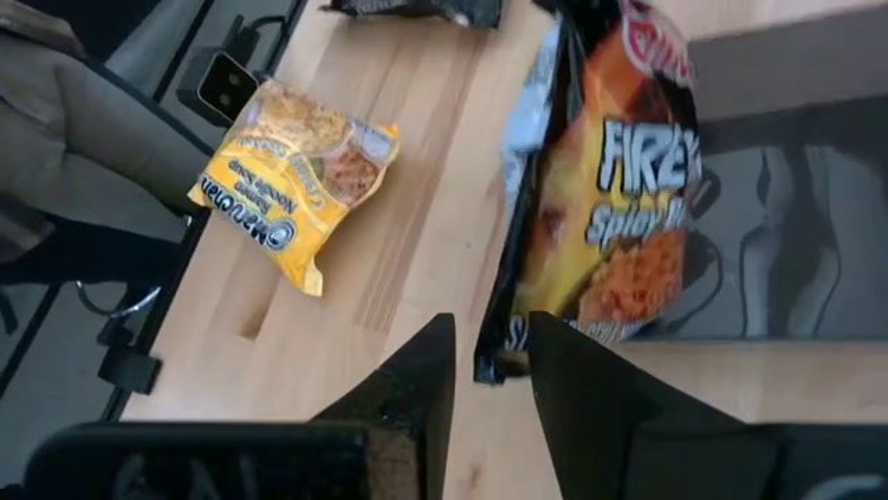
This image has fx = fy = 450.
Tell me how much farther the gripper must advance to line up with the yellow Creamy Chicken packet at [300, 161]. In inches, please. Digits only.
7.8
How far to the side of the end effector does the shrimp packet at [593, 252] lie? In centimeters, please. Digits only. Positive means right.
2.9
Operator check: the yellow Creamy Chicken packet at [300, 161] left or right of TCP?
left
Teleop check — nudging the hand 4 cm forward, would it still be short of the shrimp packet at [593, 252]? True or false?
False.
